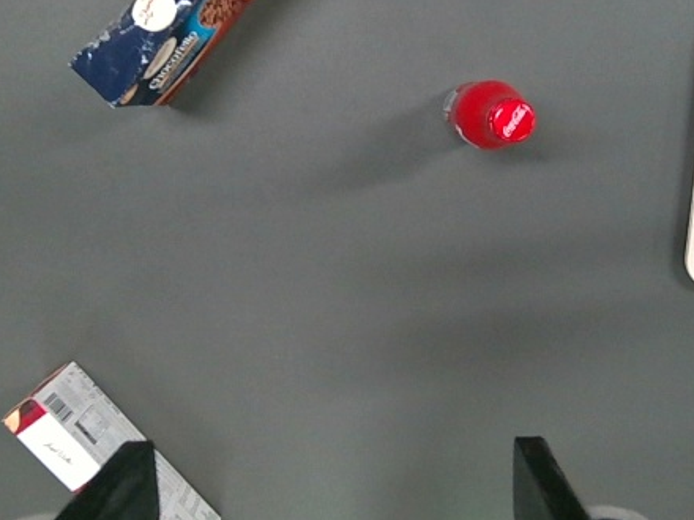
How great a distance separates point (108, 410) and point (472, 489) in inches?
15.51

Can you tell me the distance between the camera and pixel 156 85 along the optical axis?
18.88 inches

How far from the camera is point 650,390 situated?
622 mm

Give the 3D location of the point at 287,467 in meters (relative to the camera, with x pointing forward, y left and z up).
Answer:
(0.664, 0.063, -0.222)

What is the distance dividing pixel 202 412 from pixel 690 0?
0.61m

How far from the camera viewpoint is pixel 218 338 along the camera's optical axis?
2.043 ft

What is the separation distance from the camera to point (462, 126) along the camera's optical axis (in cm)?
47.6

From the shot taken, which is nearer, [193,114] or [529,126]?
[529,126]

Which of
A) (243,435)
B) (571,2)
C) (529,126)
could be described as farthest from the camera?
(243,435)

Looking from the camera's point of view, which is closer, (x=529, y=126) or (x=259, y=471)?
(x=529, y=126)

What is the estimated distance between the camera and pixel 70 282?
0.61 metres

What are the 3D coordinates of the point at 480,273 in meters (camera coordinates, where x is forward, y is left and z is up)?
(0.591, -0.130, -0.013)

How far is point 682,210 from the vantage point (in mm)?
565

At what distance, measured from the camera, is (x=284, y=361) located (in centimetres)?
62.8

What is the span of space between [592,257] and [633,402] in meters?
0.17

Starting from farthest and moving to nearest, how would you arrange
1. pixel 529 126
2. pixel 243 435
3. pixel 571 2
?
pixel 243 435 → pixel 571 2 → pixel 529 126

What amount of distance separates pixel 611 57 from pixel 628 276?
209mm

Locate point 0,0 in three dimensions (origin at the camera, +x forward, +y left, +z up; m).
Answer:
(0.529, 0.296, 0.222)

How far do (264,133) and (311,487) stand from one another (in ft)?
1.25

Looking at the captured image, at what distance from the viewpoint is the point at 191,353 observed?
0.63 metres

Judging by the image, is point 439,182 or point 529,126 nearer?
point 529,126

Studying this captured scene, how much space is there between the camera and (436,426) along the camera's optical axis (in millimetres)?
644

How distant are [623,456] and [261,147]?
0.50m
